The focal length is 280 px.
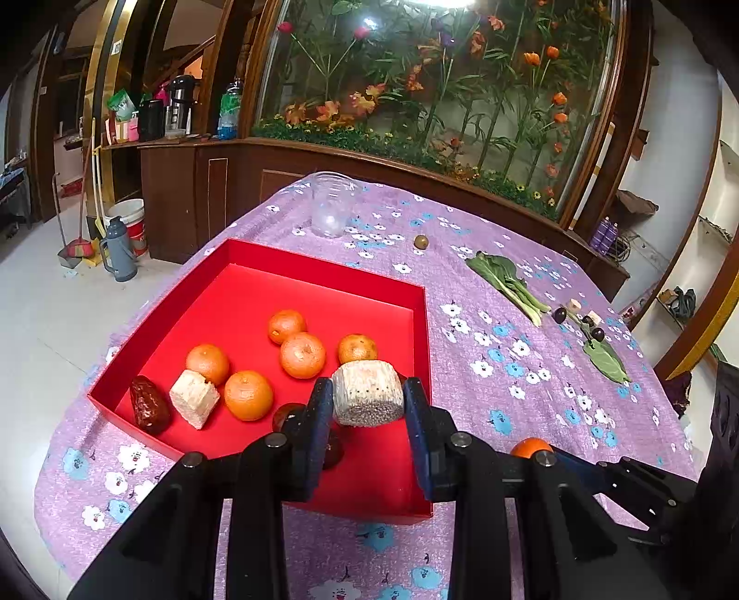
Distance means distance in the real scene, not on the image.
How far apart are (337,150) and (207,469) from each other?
1379 mm

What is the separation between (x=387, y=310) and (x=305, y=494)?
0.257 metres

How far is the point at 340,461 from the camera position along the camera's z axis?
174 mm

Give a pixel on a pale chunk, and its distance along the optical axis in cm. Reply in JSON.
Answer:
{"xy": [366, 393], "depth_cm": 10.7}

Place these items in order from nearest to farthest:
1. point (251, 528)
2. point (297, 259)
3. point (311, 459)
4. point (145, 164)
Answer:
point (251, 528) < point (311, 459) < point (297, 259) < point (145, 164)

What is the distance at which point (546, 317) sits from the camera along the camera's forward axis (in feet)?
1.306

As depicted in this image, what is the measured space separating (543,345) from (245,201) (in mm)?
1506

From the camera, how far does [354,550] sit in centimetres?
12.7

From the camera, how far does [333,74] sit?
39.28 inches

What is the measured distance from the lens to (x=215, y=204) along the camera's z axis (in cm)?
129.3

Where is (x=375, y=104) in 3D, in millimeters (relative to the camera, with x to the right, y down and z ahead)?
(31, -969, 1076)

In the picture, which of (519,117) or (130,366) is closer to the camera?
(130,366)

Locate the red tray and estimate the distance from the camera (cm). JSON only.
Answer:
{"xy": [323, 273], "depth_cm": 31.0}

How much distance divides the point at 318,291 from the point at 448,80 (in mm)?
1343

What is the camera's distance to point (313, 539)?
0.128 metres

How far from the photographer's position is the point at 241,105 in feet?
3.346

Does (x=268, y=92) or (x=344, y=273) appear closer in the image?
(x=344, y=273)

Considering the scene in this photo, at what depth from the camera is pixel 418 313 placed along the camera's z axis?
30.2 cm

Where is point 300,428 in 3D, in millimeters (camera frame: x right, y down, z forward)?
(-22, 39, 86)
